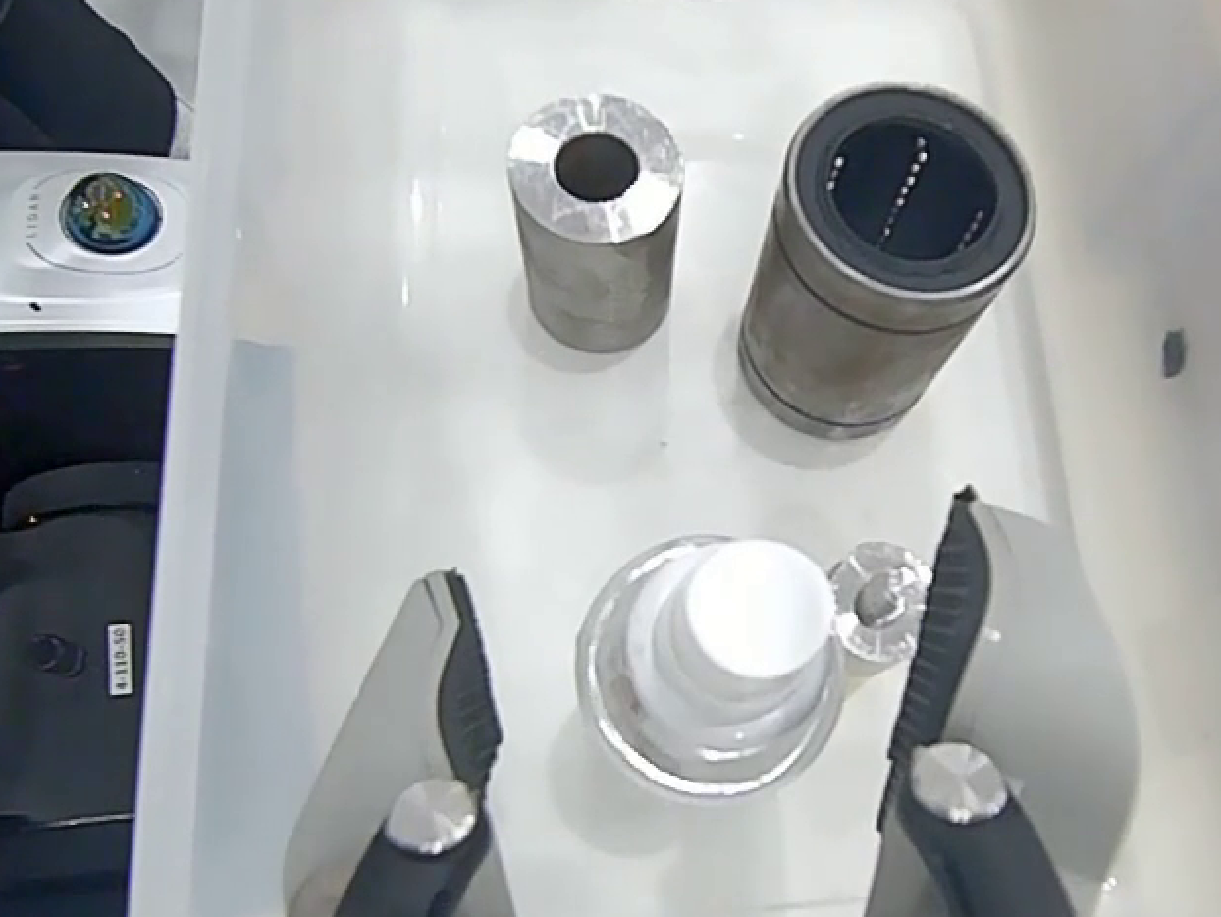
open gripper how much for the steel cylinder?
approximately 3.5 cm

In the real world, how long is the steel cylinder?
approximately 6.0 cm

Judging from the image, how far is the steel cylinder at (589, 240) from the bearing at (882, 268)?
approximately 6.4 cm

